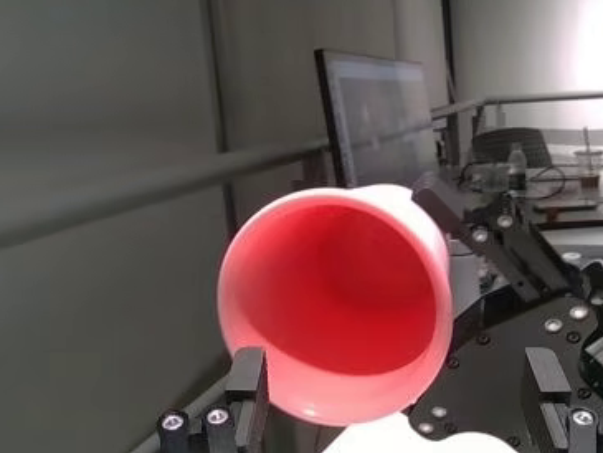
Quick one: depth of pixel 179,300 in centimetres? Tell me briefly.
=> The depth of pixel 179,300 is 127.3cm.
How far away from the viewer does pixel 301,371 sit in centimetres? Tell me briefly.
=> From the lens, pixel 301,371 is about 22.6cm away.
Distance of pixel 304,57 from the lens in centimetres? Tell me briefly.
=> From where the picture was taken, pixel 304,57 is about 178.0cm away.
